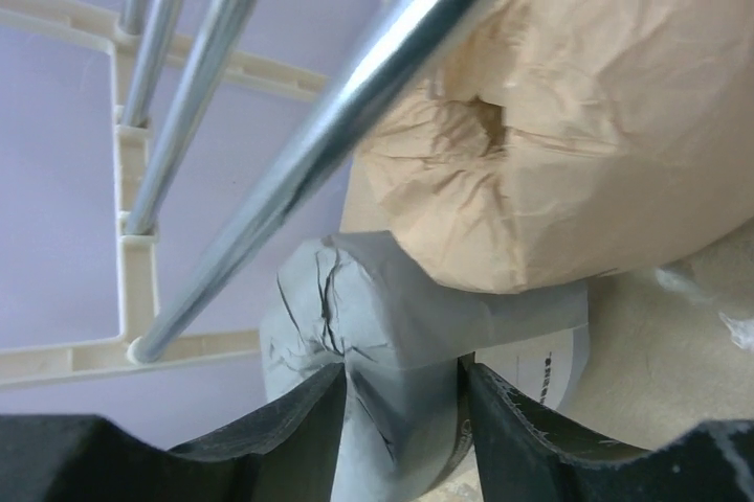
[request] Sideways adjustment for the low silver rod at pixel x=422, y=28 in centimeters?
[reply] About 0.3 cm right.
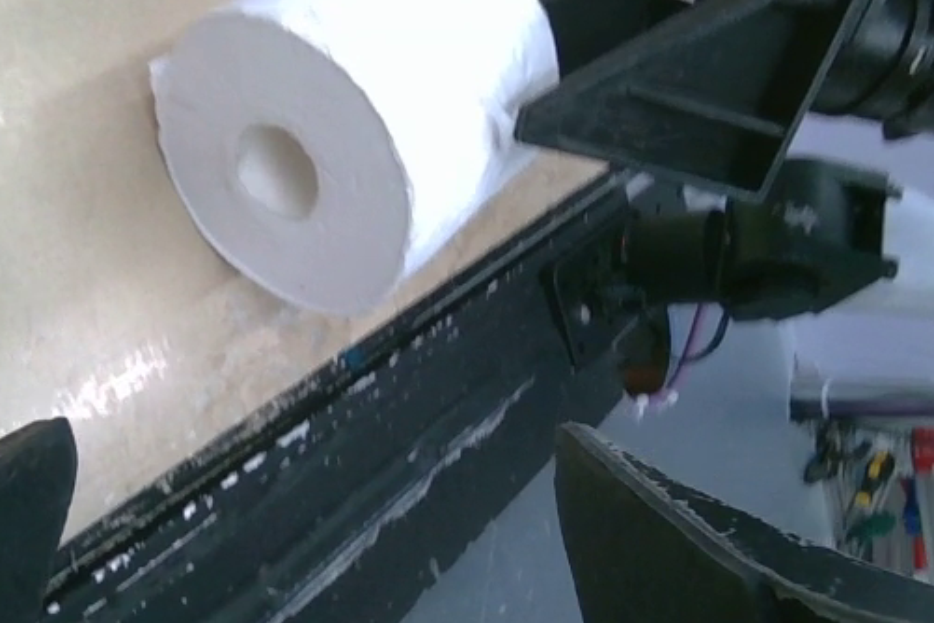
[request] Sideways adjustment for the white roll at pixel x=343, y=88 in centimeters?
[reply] About 0.5 cm right.
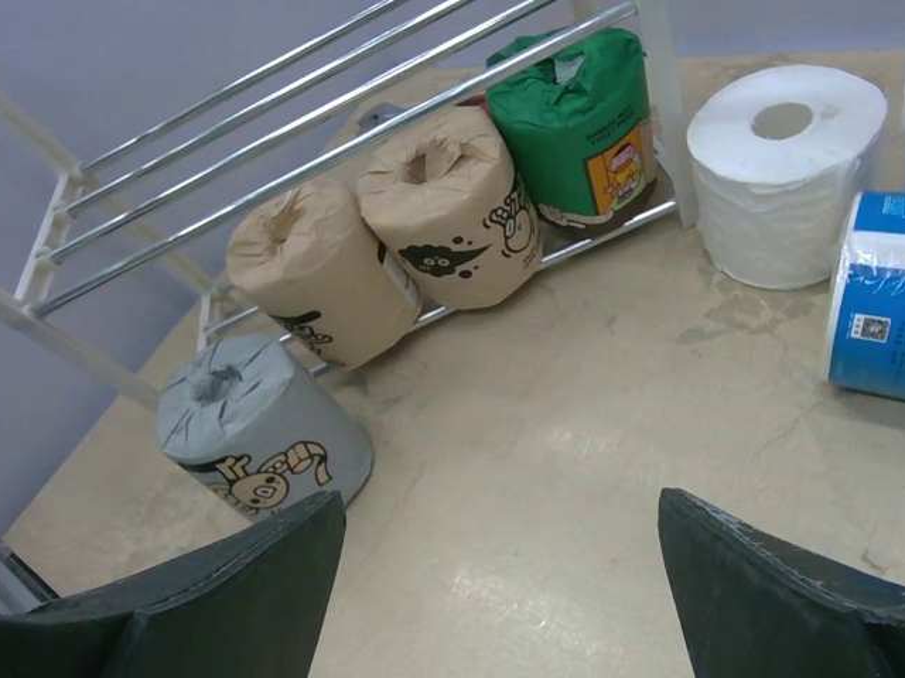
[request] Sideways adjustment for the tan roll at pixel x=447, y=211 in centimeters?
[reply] About 3.2 cm left.
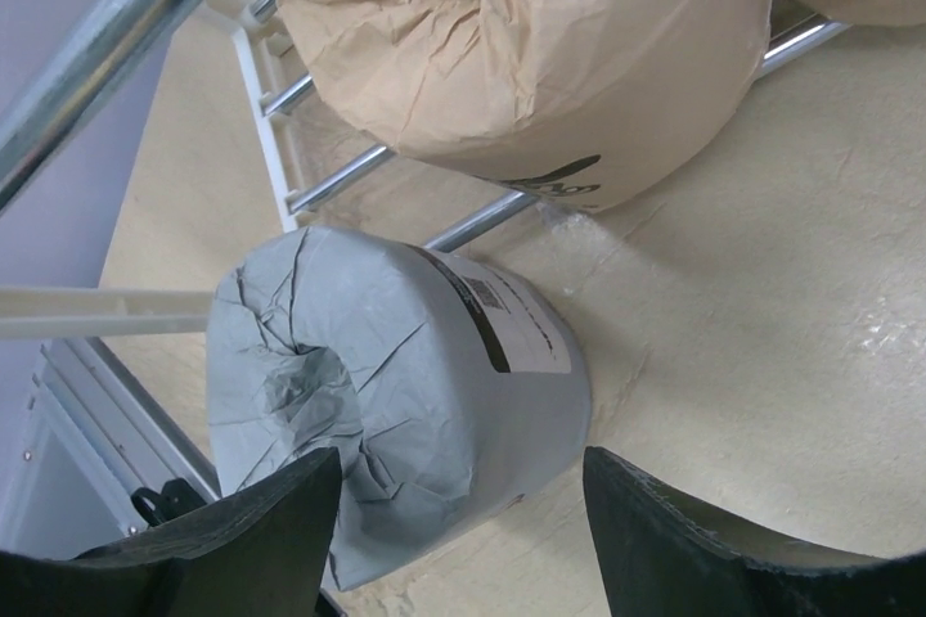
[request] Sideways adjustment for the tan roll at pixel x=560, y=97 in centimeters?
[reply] About 1.9 cm right.
